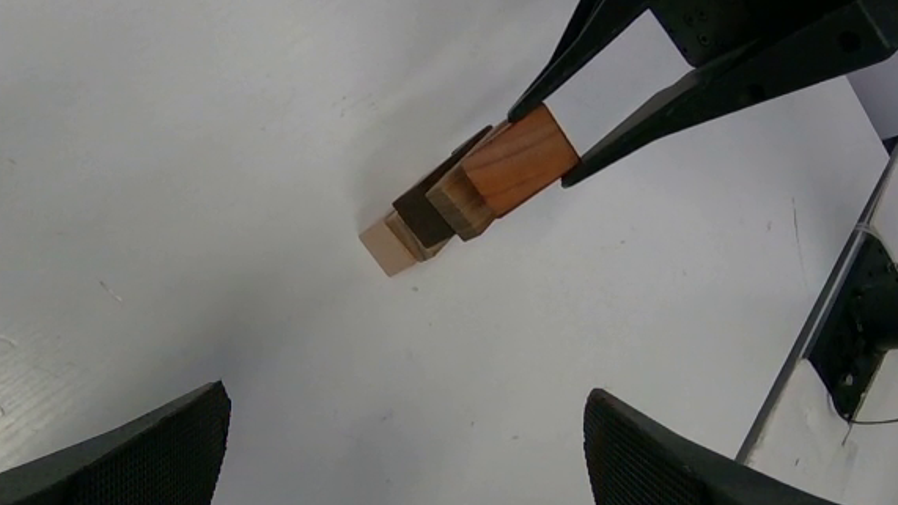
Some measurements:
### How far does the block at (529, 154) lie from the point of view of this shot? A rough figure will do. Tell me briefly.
In camera coordinates, the block at (529, 154) has a depth of 26 cm.

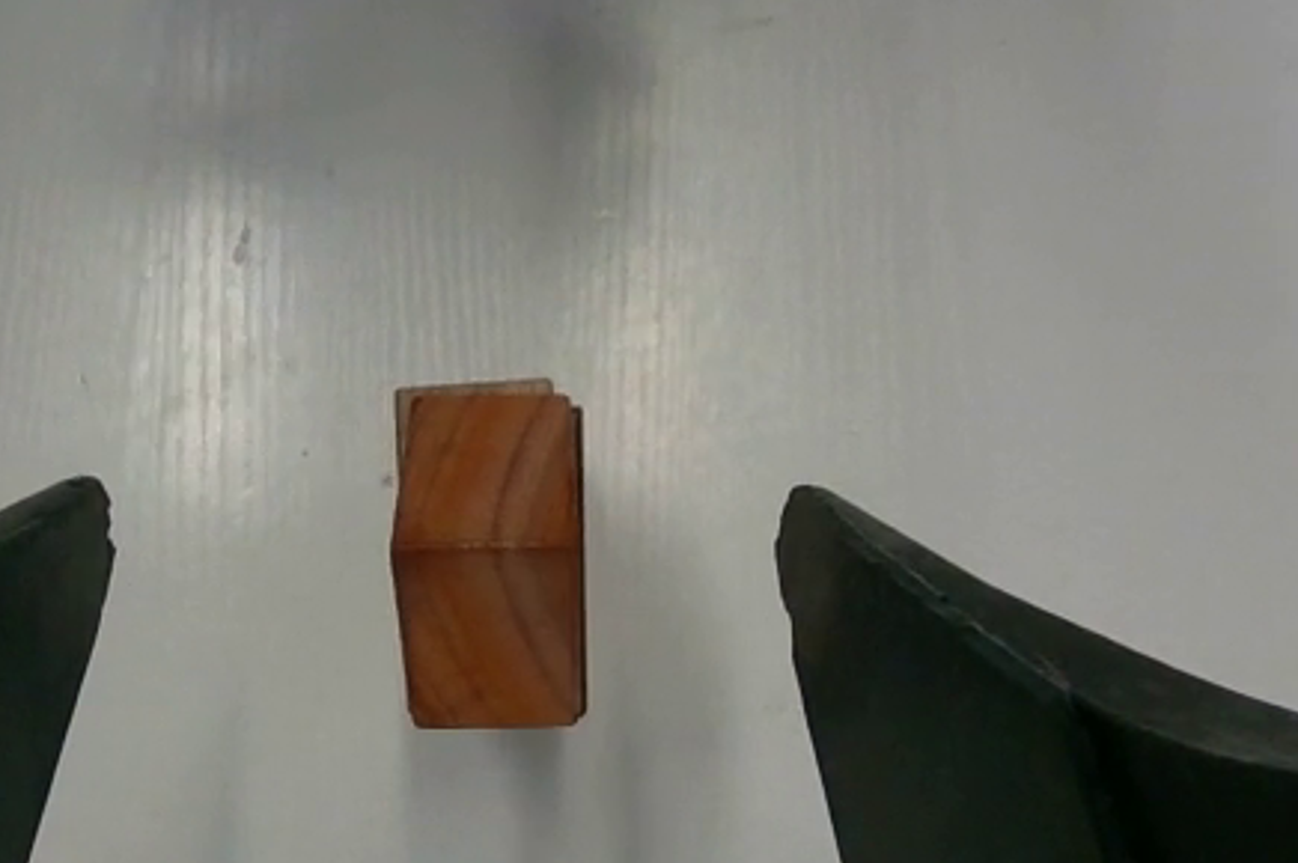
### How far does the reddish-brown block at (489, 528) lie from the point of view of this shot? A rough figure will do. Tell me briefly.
In camera coordinates, the reddish-brown block at (489, 528) has a depth of 20 cm.

